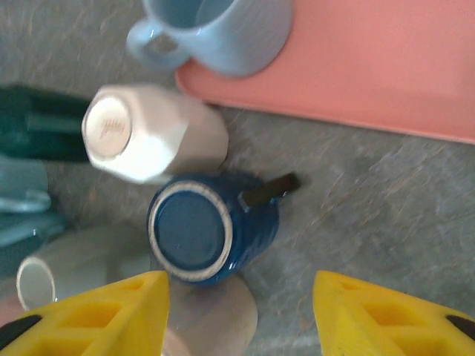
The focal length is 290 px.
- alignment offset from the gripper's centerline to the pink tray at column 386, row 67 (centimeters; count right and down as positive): (+11.7, -5.0)
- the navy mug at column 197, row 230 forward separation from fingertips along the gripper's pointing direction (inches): 4.0
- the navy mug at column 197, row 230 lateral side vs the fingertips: left
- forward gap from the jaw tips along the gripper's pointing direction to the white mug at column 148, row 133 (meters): 0.120
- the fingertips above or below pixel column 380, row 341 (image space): above
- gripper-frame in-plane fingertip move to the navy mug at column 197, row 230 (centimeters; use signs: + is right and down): (-3.2, +5.4)
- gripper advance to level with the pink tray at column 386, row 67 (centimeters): 17.8
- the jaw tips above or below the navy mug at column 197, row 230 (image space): below
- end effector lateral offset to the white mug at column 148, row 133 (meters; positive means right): -0.062
